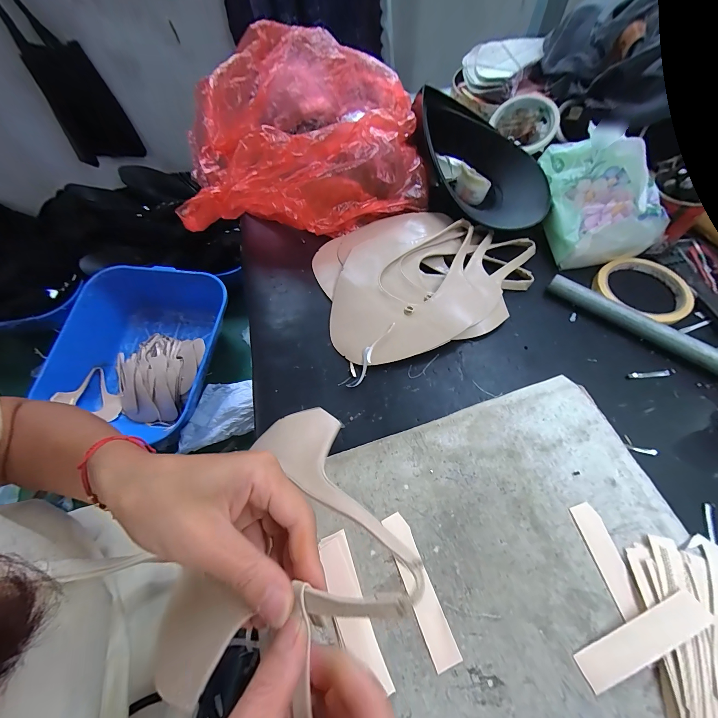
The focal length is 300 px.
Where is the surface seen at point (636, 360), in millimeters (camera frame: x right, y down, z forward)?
(286, 1, 314)

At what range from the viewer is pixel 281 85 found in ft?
1.48

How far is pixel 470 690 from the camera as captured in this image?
18.8 centimetres

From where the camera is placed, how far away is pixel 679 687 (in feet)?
0.58

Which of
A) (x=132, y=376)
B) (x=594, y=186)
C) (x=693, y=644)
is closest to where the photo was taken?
(x=693, y=644)

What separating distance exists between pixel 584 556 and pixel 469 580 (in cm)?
8.4

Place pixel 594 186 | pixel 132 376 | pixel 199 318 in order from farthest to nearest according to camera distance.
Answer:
pixel 199 318
pixel 132 376
pixel 594 186

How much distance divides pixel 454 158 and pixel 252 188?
0.31 metres

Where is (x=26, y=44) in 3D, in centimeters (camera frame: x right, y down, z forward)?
(-107.9, -101.9, 98.8)

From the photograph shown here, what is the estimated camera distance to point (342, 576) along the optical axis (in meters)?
0.22

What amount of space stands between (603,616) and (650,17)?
614 mm

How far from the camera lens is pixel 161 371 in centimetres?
101.3

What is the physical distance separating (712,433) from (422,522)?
0.932 feet

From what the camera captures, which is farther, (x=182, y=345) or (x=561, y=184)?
(x=182, y=345)

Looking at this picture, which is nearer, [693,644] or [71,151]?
[693,644]

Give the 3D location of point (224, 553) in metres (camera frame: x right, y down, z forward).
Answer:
(-0.065, 0.094, 0.147)

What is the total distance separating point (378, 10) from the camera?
39.35 inches

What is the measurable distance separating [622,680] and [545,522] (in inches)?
3.38

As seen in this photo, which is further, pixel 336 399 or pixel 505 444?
pixel 336 399

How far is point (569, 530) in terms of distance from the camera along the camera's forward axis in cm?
22.5

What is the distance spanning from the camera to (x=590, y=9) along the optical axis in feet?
1.44

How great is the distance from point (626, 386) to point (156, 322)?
1392 mm

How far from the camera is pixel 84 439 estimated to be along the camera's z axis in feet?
0.73
